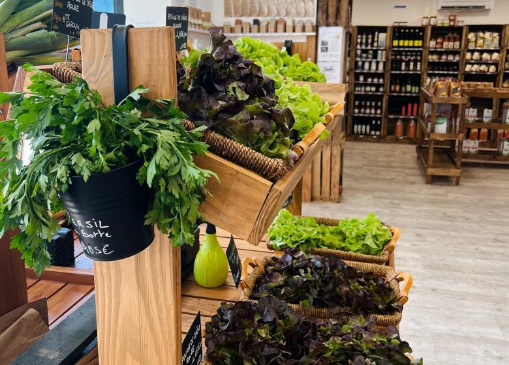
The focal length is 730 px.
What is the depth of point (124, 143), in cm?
130.6
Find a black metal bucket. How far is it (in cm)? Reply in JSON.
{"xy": [110, 213], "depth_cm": 132.2}
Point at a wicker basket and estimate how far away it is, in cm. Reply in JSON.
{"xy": [223, 142], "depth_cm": 143.6}
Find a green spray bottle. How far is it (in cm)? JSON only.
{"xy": [211, 261], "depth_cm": 221.7}
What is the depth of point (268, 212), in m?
1.428
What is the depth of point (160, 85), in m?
1.398
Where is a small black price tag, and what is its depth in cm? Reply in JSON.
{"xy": [234, 261], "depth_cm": 221.1}
